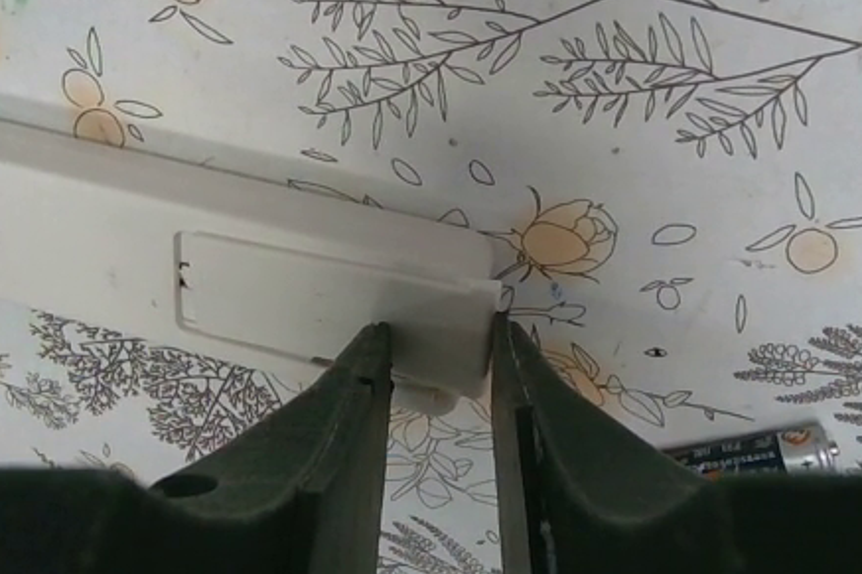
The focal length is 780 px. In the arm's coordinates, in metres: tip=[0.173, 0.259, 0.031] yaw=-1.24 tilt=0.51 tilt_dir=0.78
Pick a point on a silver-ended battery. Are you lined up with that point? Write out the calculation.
Silver-ended battery: pixel (799, 448)
Where the gripper would land: (441, 340)
Gap right in the image: about 0.071 m
Gap up in the image: about -0.023 m
Image right, in the arm's axes = (cos(yaw), sin(yaw)) = (cos(-1.24), sin(-1.24)) = (0.325, -0.946)
Image up, in the arm's axes = (-sin(yaw), cos(yaw)) = (0.946, 0.325)
Move = gap right * image right + gap up * image up = 0.071 * (0.325, -0.946) + (-0.023) * (0.946, 0.325) = (0.001, -0.075) m
Goal = tip + move = (0.173, 0.259) + (0.001, -0.075) = (0.174, 0.184) m
Length of the move = sqrt(0.001^2 + (-0.075)^2) = 0.075 m
Lined up (within 0.02 m)? 0.075 >= 0.02, so no
